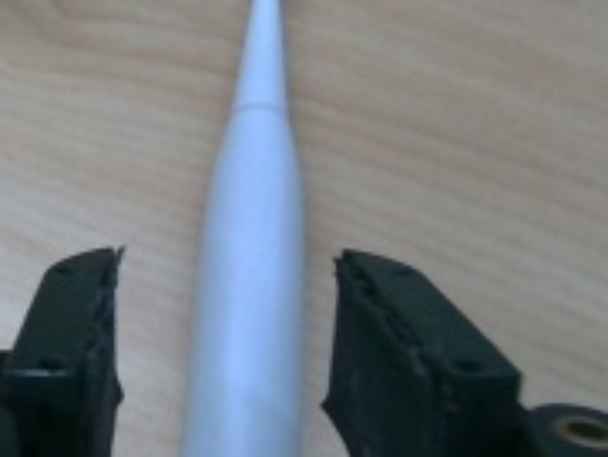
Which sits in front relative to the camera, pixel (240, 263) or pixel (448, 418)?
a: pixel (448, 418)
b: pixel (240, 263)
a
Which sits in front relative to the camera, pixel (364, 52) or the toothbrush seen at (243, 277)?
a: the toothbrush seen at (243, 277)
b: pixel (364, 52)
a
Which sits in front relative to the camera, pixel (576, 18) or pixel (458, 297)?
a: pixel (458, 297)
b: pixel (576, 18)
a
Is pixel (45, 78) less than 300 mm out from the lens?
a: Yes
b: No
a
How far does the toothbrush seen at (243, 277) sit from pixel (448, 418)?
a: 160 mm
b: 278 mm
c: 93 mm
c
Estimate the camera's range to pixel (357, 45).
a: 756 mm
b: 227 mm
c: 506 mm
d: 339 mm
b
